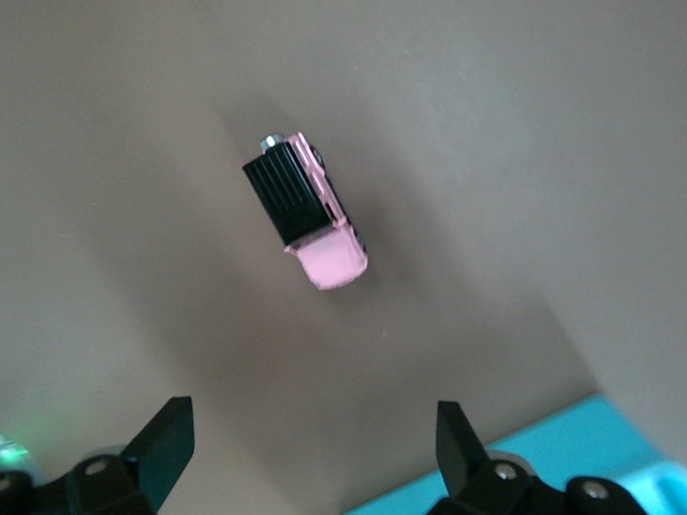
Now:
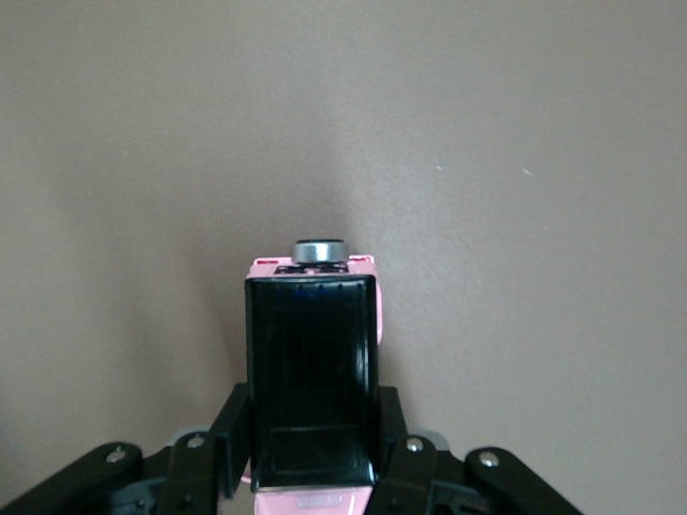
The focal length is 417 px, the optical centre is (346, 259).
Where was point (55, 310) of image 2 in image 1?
[189, 209]
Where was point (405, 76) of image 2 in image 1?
[321, 21]
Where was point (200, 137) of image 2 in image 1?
[226, 97]
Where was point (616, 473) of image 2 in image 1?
[507, 218]
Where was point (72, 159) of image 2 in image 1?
[170, 130]
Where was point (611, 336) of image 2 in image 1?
[485, 138]
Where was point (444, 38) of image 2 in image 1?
out of view
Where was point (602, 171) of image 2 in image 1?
[455, 36]
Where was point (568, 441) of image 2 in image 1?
[473, 207]
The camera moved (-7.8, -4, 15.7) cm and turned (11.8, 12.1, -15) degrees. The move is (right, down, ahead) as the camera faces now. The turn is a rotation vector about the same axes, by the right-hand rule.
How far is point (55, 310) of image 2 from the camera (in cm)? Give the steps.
Same point in image 1: (189, 209)
Lens distortion: small
Corrected for the turn = (189, 209) rotated by (-11.8, -12.1, 15) degrees = (91, 239)
Shift in y = 239 − 310 = -71 px
Pixels from centre = 239 − 259 = -20 px
Depth = (focal length × move down − pixels from centre × move ahead) ÷ shift = (417 × (-4) − (-20) × 15.7) ÷ (-71) = (-1668 − (-314)) ÷ (-71) = -1354 ÷ (-71) = 19.1 cm
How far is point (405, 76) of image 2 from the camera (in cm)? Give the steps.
Same point in image 1: (321, 21)
Lens distortion: small
Corrected for the turn = (321, 21) rotated by (-11.8, -12.1, 15) degrees = (286, 111)
Shift in x = 286 − 405 = -119 px
Pixels from centre = 286 − 346 = -60 px
Depth = (focal length × move right − pixels from centre × move ahead) ÷ shift = (417 × (-7.8) − (-60) × 15.7) ÷ (-119) = (-3252.6 − (-942)) ÷ (-119) = -2310.6 ÷ (-119) = 19.4 cm
